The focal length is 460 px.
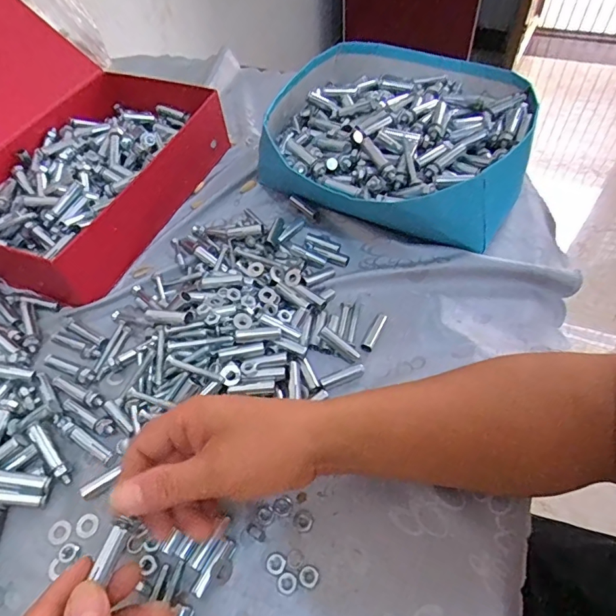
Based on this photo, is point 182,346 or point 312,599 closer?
point 312,599

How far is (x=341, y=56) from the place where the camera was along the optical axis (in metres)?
0.586

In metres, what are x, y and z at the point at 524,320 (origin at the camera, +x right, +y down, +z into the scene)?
(0.204, 0.012, 0.432)

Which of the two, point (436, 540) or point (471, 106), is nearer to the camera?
point (436, 540)

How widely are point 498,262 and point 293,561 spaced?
1.070 feet

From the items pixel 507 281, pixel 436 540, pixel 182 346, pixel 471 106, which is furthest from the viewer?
pixel 471 106

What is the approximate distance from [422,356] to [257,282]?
0.559 feet

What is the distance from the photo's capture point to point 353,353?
1.336ft

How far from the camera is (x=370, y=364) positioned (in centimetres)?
40.6

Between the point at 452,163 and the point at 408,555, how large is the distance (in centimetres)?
35.2

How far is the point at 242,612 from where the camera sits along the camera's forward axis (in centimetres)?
30.3

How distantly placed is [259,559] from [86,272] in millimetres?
302

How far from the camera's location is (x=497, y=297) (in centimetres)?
44.5

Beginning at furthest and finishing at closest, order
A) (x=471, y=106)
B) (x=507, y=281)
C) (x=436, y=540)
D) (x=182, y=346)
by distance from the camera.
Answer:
(x=471, y=106)
(x=507, y=281)
(x=182, y=346)
(x=436, y=540)

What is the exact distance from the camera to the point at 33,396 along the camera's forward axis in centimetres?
39.7

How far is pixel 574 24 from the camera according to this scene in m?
2.246

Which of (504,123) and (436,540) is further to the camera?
(504,123)

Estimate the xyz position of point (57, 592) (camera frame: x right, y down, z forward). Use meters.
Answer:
(-0.131, 0.149, 0.239)

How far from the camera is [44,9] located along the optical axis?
630 mm

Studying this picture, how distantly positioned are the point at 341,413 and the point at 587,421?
164 mm

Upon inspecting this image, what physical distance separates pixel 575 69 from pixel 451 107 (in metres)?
2.249

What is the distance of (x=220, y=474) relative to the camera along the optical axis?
0.860 feet

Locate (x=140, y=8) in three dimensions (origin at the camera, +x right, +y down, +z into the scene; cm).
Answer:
(-38.7, -69.4, 106.2)
